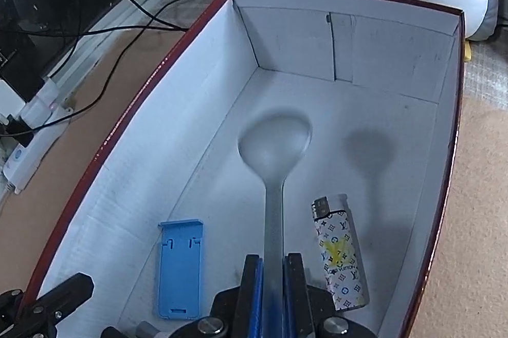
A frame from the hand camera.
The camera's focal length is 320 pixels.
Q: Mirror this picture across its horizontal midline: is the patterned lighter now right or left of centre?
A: right
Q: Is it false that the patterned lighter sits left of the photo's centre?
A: yes
